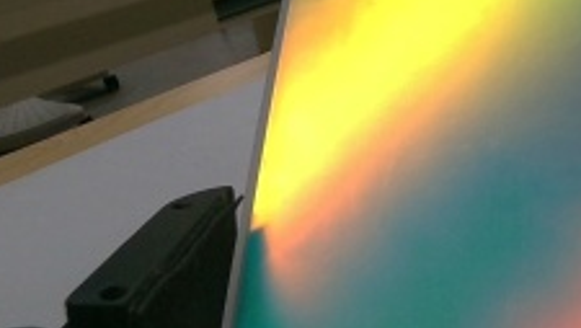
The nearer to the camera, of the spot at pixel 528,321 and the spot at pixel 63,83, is the spot at pixel 528,321.
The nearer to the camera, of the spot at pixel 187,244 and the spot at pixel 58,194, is the spot at pixel 187,244.
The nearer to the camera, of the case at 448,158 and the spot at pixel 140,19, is the case at 448,158.
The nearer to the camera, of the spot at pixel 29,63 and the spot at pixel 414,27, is the spot at pixel 414,27.
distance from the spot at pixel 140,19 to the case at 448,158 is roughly 144.6 cm
